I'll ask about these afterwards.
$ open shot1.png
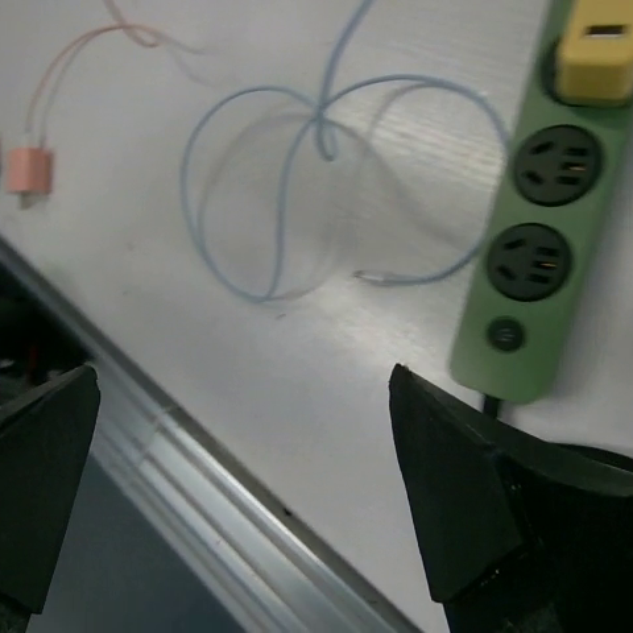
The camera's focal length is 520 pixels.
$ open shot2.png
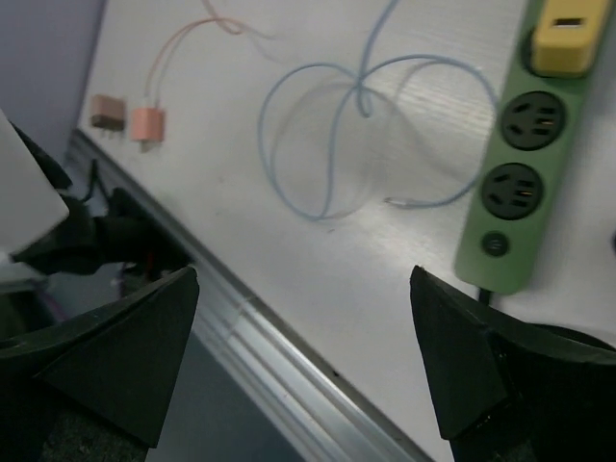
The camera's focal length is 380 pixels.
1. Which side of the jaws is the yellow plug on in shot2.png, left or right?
right
